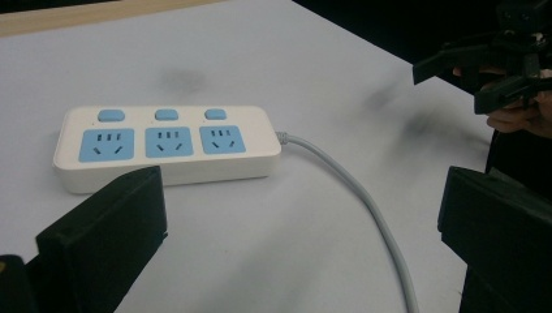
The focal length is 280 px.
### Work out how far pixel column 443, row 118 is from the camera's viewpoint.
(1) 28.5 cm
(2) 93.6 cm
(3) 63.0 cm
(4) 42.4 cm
(4)

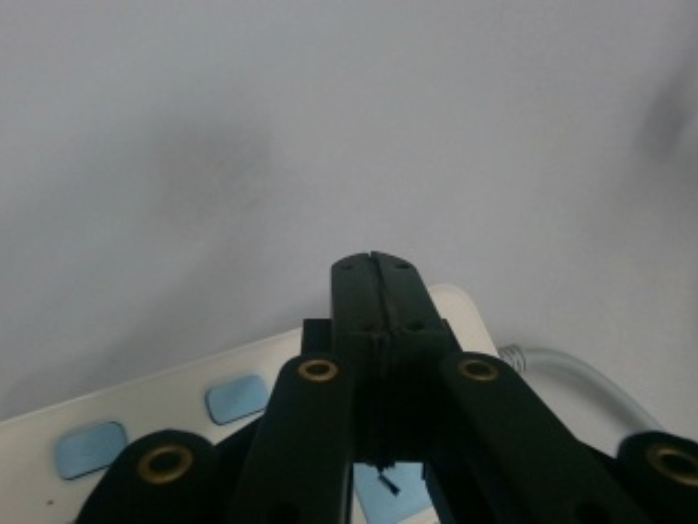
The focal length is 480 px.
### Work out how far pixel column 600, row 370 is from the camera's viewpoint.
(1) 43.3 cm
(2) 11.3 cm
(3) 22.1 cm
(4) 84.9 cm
(3)

